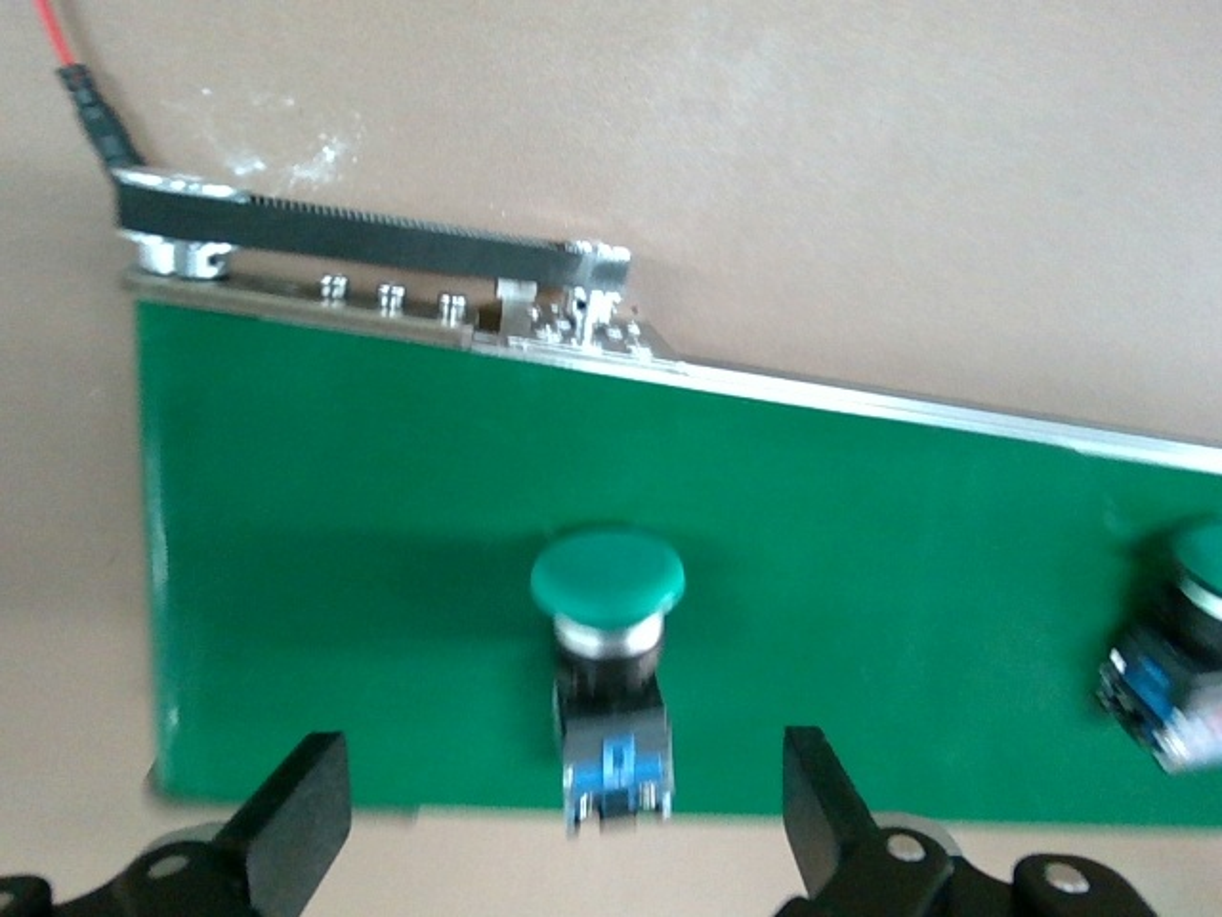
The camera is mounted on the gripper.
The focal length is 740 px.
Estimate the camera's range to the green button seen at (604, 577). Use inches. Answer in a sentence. The depth of the green button seen at (604, 577) is 7.8 in.
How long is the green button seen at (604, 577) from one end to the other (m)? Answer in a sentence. Physically, the green button seen at (604, 577) is about 0.042 m in length.
